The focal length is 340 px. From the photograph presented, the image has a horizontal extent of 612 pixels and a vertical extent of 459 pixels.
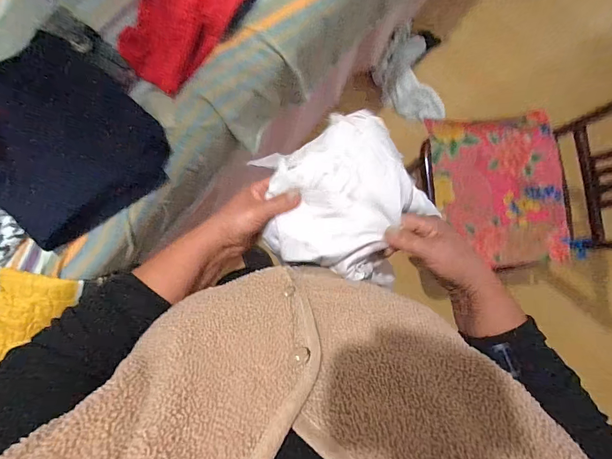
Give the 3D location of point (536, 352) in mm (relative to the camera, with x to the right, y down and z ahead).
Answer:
(246, 131, 358)

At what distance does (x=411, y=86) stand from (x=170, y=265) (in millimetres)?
1461

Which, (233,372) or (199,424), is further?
(233,372)

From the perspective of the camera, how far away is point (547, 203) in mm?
1050

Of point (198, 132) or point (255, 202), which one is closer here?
point (255, 202)

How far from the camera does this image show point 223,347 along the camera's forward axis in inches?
9.25

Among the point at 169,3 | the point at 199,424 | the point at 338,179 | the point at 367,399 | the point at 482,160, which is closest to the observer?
the point at 199,424

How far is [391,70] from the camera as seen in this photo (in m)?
1.512

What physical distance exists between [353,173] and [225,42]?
1.435ft

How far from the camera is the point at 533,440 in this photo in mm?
200

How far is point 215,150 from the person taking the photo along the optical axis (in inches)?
28.51

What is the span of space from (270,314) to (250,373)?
6.1cm

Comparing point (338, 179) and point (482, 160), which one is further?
point (482, 160)

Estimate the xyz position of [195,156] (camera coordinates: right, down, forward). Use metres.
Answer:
(-0.228, -0.152, 0.694)

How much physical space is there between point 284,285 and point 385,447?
0.537 ft

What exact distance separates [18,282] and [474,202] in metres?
1.155

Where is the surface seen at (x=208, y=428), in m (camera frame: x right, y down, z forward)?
(-0.051, 0.104, 0.175)

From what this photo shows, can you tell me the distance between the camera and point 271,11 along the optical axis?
0.652m

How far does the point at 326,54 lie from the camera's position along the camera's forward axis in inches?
32.12

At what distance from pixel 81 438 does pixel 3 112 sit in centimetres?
68.2

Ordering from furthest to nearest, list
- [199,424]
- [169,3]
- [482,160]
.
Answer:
[482,160], [169,3], [199,424]

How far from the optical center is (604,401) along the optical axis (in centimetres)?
170.4

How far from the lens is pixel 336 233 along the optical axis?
39.7 centimetres
